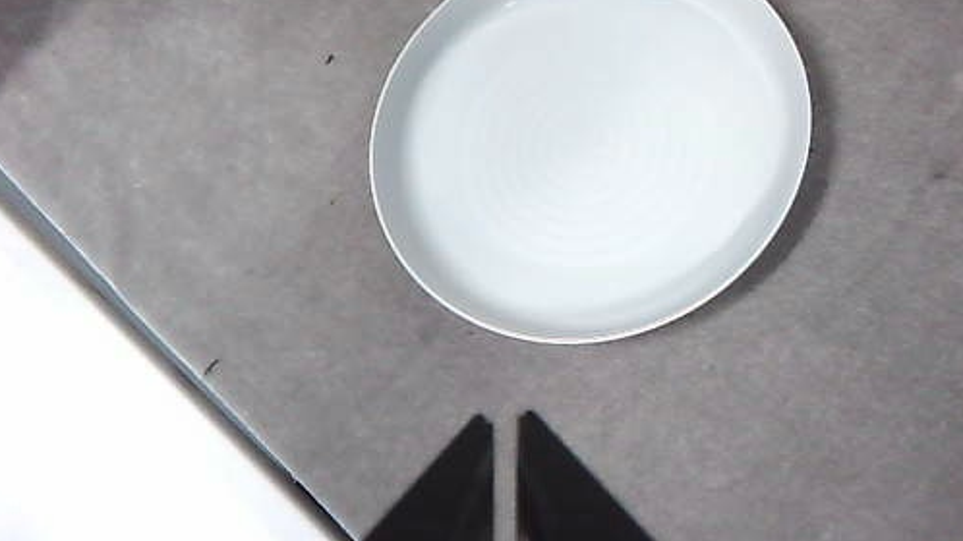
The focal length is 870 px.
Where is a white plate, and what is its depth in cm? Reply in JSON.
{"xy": [594, 118], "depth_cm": 37.7}
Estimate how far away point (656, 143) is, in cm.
36.5
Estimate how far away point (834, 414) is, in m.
0.317
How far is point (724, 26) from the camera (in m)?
0.370
